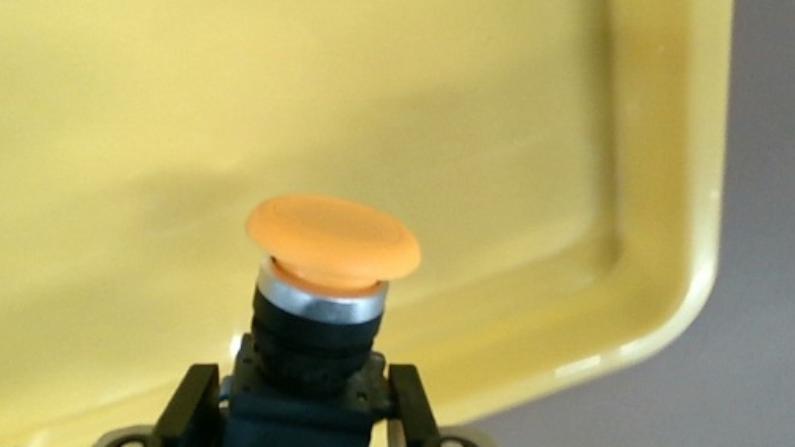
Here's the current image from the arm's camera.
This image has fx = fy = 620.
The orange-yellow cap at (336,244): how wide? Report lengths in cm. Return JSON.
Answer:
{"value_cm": 3.8}
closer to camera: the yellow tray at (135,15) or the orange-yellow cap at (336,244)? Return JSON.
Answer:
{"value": "orange-yellow cap"}
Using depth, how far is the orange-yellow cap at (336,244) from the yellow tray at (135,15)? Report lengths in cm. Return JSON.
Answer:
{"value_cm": 10.3}
